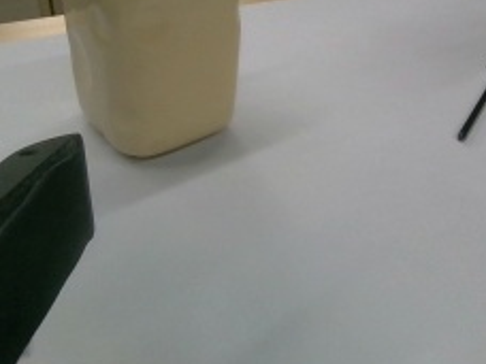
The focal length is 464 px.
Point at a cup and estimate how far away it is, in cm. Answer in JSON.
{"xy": [152, 39], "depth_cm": 23.1}
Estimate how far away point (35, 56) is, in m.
0.37
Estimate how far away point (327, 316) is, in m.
0.20
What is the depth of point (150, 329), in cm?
18.9
